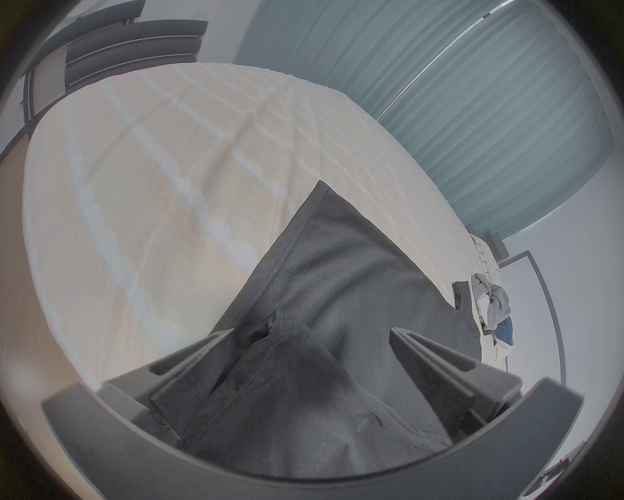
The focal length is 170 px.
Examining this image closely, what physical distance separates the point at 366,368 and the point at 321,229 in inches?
5.43

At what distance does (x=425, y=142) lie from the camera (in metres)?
1.04

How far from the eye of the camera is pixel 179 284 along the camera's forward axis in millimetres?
91

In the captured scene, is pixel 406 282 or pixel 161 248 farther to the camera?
pixel 406 282

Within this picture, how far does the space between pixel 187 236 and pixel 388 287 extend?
20.6 centimetres

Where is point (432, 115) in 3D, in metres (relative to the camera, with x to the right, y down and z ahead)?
(0.922, -1.016, 0.884)

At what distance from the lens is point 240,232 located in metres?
0.13

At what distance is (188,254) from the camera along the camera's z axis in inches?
4.02

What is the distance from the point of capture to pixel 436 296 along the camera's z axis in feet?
0.82

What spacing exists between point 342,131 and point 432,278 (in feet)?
1.32

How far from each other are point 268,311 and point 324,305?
1.83 inches

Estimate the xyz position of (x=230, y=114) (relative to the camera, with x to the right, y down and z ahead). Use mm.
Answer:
(-117, -199, 191)

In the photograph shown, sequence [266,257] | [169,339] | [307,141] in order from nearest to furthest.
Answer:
[169,339]
[266,257]
[307,141]

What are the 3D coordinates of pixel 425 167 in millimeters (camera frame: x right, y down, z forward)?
(973, -696, 1171)

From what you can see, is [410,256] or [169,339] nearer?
[169,339]

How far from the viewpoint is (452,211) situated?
0.96m

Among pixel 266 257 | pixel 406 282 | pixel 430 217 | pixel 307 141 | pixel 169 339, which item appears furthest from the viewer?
pixel 430 217

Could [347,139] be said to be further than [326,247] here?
Yes

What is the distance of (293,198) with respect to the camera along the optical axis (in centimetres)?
17.7

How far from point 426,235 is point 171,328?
1.518 feet

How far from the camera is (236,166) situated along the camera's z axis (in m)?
0.16

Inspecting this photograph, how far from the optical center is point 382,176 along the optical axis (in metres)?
0.36

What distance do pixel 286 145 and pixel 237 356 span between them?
0.825 ft
